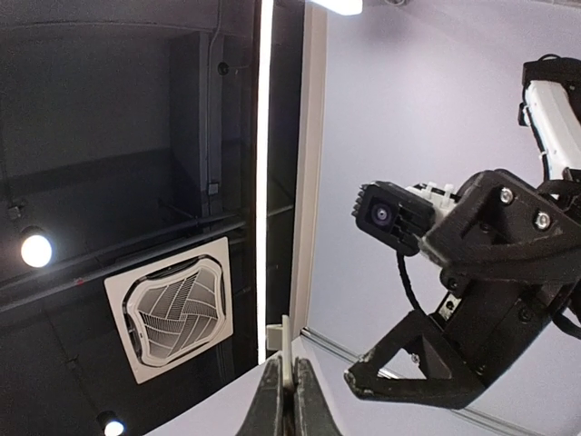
> In terms of distance to the camera, which is greater: pixel 483,144 or pixel 260,123?
(a) pixel 483,144 (b) pixel 260,123
(b) pixel 260,123
> Of pixel 493,15 and pixel 76,64, which is a longer way from the camera?
(a) pixel 76,64 (b) pixel 493,15
(a) pixel 76,64
> Need depth of pixel 347,155 from the camera.
(a) 1.43 metres (b) 0.77 metres
(b) 0.77 metres
